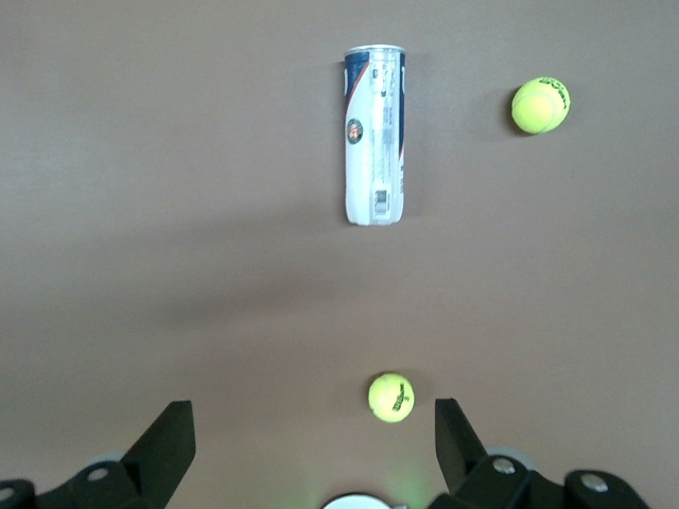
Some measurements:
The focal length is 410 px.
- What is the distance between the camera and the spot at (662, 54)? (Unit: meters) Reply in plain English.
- That's 0.530 meters.
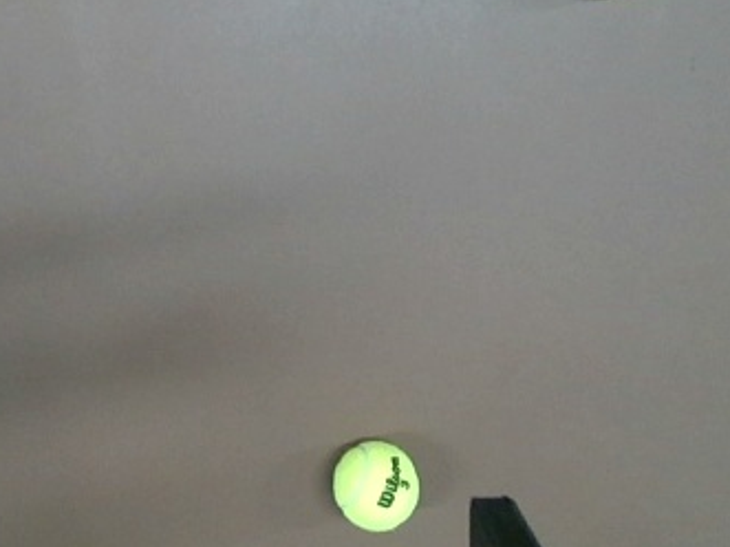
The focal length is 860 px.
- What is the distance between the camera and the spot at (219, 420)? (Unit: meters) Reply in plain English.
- That's 0.715 meters.
